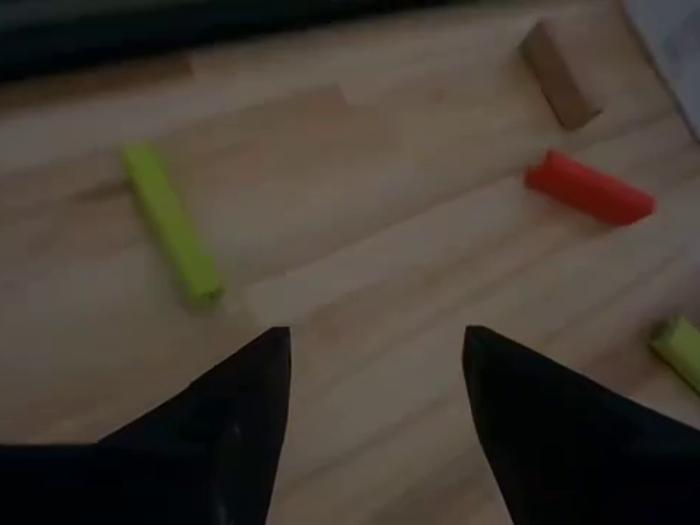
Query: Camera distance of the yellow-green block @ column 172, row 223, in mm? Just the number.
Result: 197
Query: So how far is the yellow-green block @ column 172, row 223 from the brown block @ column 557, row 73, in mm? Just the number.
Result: 273
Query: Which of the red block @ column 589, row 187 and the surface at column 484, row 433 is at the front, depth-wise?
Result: surface at column 484, row 433
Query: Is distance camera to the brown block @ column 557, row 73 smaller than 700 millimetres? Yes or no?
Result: yes
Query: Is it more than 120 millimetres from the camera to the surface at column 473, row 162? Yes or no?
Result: yes
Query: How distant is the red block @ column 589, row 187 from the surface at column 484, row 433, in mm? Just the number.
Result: 239
